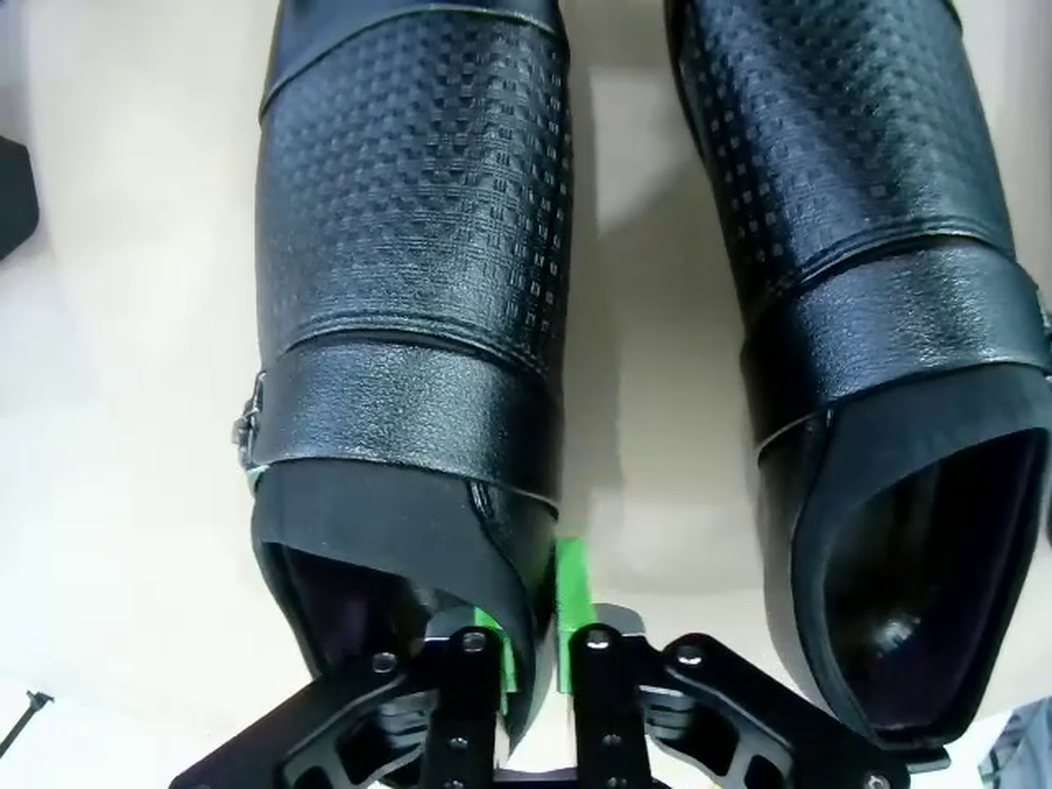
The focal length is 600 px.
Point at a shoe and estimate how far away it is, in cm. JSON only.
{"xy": [403, 419], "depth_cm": 10.3}
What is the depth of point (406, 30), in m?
0.12
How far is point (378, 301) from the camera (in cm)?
10.7
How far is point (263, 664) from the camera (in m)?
0.28
